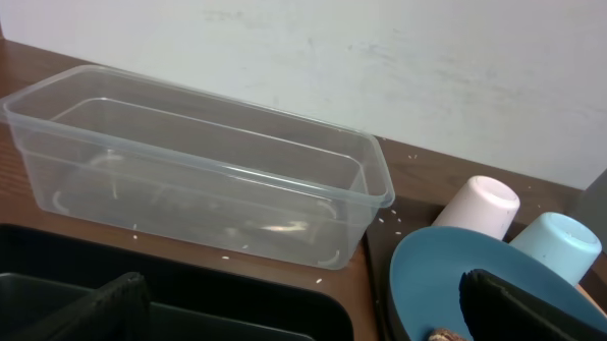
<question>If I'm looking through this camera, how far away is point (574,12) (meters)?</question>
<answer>0.501 m</answer>
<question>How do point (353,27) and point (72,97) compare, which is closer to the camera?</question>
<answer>Point (72,97)</answer>
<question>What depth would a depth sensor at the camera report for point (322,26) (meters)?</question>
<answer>0.527 m</answer>
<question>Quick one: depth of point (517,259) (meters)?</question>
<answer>0.330 m</answer>
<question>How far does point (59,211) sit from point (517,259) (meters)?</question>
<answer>0.438 m</answer>
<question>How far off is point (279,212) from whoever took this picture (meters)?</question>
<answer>0.277 m</answer>
